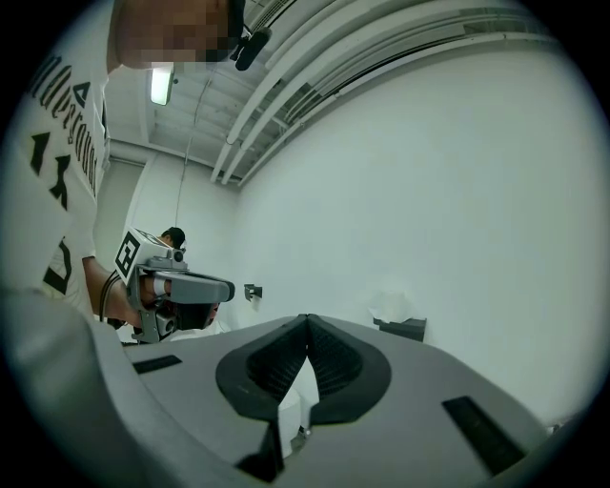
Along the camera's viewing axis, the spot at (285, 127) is 1151 millimeters out.
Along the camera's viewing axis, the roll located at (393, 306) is 454 millimeters out.
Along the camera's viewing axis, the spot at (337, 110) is 881 millimeters out.
